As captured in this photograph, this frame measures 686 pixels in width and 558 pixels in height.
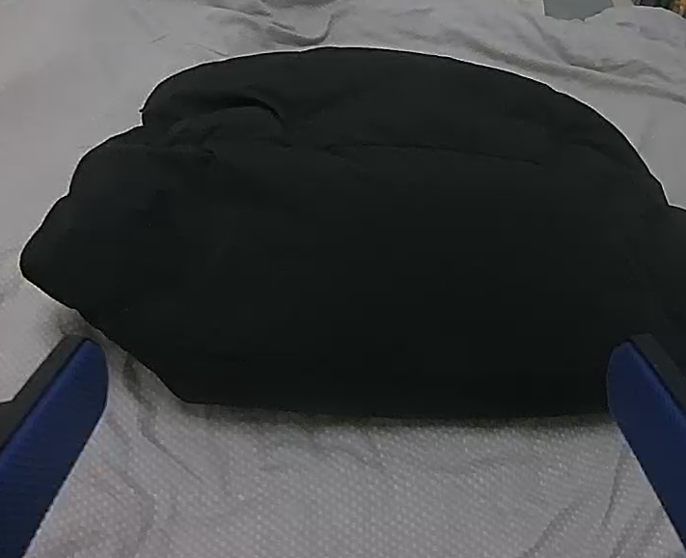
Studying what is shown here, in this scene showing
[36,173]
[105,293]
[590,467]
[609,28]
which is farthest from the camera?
[609,28]

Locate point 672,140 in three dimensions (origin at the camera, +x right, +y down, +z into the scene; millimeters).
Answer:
(460, -176, 723)

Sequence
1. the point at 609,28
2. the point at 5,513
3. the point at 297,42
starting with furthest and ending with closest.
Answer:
the point at 609,28, the point at 297,42, the point at 5,513

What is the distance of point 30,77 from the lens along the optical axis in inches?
24.72

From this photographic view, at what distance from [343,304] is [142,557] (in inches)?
8.29

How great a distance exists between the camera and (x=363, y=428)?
41.6cm

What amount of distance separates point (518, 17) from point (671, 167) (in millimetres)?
341

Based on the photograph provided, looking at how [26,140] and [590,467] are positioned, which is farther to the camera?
[26,140]

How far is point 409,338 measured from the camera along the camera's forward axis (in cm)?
37.7

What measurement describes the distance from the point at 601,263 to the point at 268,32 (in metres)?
0.562

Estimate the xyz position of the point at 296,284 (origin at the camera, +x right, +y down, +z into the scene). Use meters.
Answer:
(-0.028, 0.003, 0.366)

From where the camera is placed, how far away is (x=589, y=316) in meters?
0.380

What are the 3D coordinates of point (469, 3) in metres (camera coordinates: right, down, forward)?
(0.198, -0.421, 0.837)

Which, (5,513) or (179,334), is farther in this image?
(179,334)

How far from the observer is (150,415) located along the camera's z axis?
15.62 inches

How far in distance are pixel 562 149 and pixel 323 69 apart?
0.722ft

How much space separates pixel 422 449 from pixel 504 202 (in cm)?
18.1

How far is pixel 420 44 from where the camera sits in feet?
2.645

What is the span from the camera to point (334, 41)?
2.629 feet

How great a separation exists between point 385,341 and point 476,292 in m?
0.065

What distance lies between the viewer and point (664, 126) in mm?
743

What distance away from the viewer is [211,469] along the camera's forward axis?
383mm

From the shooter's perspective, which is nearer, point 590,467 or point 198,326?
point 198,326
